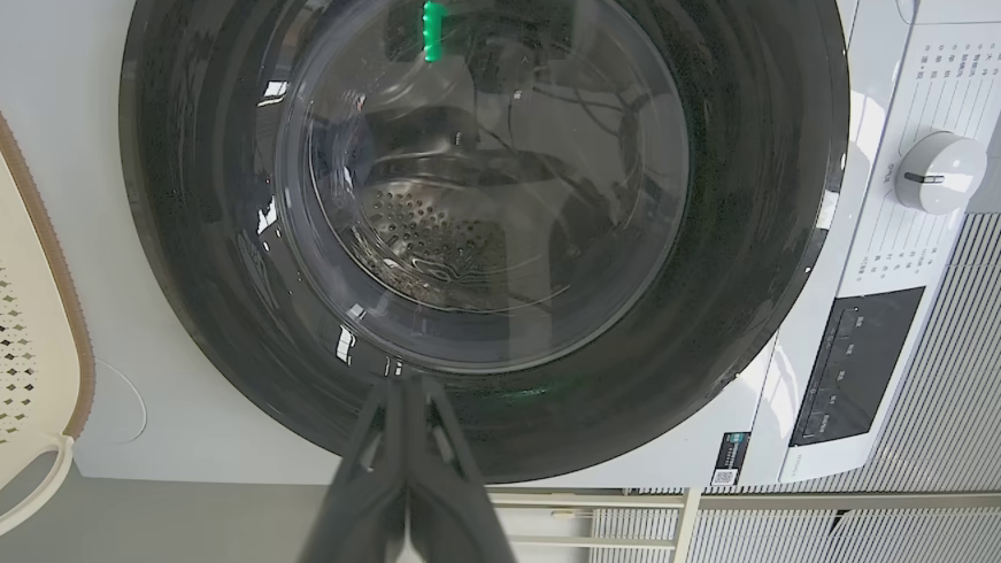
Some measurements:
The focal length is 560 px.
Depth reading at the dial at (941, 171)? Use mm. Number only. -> 327
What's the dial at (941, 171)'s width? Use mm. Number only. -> 48
